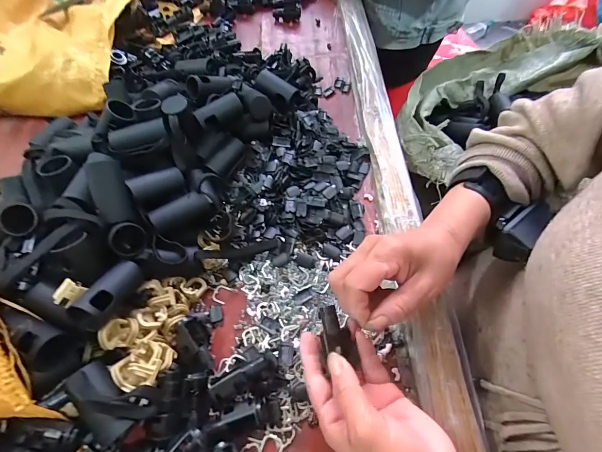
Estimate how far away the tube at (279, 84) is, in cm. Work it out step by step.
Edges: (258, 74), (296, 98)
Real size ≈ 6.5 cm
Size in pixels = √((296 - 258)² + (98 - 74)²) = 45 px
Focal length ≈ 320 px
Distance from the camera = focal length × real size / size in pixels = 320 × 6.5 / 45 = 46.2 cm
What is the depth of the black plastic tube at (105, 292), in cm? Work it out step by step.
Edges: (77, 324), (139, 267)
Real size ≈ 7.6 cm
Size in pixels = √((139 - 77)² + (324 - 267)²) = 84 px
Distance from the camera = focal length × real size / size in pixels = 320 × 7.6 / 84 = 29.0 cm
